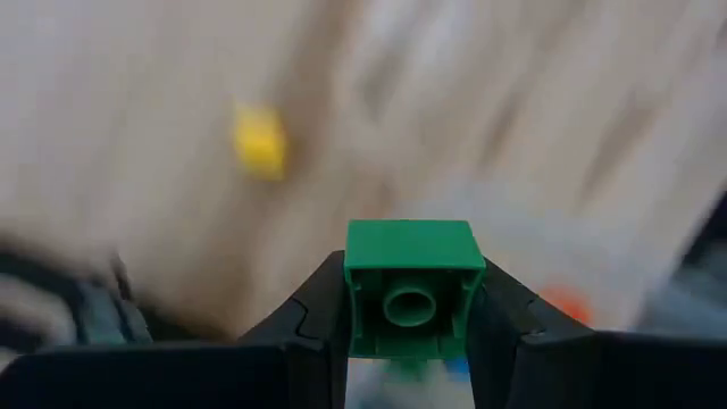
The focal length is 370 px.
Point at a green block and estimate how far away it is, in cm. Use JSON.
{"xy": [415, 261], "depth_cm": 8.1}
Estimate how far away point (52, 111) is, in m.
0.27
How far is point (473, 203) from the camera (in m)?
0.32
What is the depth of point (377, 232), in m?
0.09
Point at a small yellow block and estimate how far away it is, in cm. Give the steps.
Position in the image: (261, 143)
Opposite edges: (260, 108), (260, 177)
Span in the image = 177 − 108 = 69 px
Real span ≈ 5.4 cm
Distance = focal length × real span ÷ span in the image = 370 × 5.4 ÷ 69 = 29.0 cm
